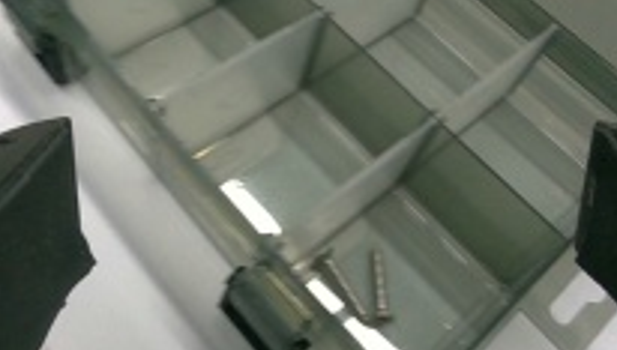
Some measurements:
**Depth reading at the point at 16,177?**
0.077 m

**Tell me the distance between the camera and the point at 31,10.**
0.189 m

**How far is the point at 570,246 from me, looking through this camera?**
0.182 m

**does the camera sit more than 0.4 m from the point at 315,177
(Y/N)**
N

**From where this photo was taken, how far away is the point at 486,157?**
0.235 m

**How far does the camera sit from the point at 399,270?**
0.208 m

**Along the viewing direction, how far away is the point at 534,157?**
0.239 m

